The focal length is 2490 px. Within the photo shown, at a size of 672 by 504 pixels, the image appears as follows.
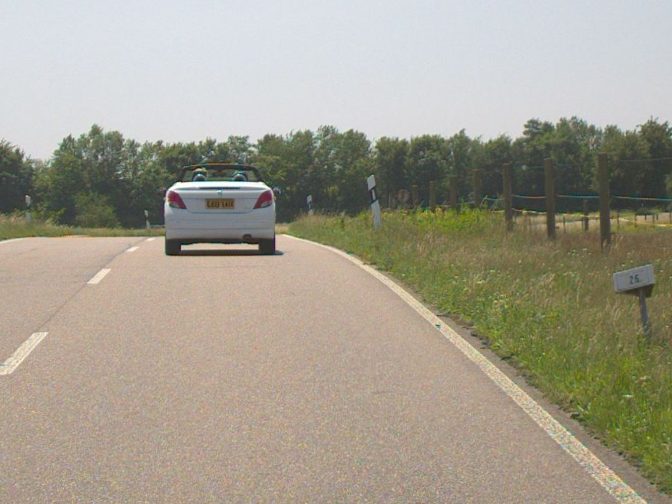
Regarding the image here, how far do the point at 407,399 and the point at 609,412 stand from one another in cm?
151

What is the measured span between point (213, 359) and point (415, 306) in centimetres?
545

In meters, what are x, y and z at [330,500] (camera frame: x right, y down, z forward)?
(-0.02, 1.03, 10.42)

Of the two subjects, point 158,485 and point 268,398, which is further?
point 268,398

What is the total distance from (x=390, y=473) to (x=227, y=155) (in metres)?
27.3

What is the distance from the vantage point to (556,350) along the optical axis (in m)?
16.4

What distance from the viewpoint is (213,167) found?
3716cm

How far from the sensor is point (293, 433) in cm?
1266

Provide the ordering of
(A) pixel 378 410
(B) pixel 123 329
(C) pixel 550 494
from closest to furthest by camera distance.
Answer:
1. (C) pixel 550 494
2. (A) pixel 378 410
3. (B) pixel 123 329

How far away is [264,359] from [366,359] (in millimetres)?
692

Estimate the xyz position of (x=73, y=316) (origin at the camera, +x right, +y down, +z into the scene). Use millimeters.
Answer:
(-2205, 541, 20834)

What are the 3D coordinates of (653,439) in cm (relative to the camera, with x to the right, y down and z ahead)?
(151, 89, 1193)

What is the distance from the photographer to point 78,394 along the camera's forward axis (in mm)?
14472

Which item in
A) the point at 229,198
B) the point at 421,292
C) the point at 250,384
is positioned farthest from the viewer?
the point at 229,198

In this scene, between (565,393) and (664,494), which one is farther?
(565,393)

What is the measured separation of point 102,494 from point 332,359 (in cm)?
655

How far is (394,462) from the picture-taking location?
11481 millimetres

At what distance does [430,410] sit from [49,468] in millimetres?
3050

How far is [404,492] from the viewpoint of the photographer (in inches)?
418

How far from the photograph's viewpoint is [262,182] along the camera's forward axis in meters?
36.6

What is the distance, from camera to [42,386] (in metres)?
15.0

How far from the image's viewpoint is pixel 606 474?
11.2 meters
